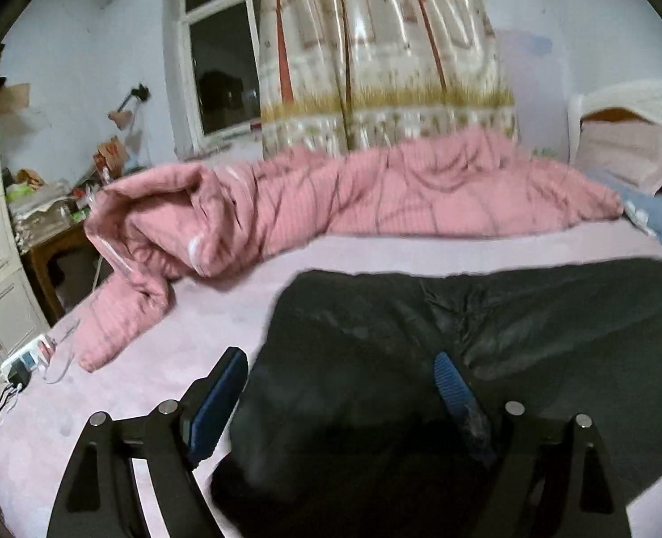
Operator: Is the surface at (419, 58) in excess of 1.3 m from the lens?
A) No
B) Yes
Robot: A)
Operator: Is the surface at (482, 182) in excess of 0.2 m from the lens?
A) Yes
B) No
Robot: A)
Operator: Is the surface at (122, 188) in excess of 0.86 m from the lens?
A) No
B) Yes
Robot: A)
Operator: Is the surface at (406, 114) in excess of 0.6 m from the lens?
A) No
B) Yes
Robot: B)
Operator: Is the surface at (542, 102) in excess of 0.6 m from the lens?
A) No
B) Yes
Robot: B)
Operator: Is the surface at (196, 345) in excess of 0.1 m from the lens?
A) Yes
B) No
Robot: A)
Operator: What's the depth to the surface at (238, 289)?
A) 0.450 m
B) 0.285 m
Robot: A)
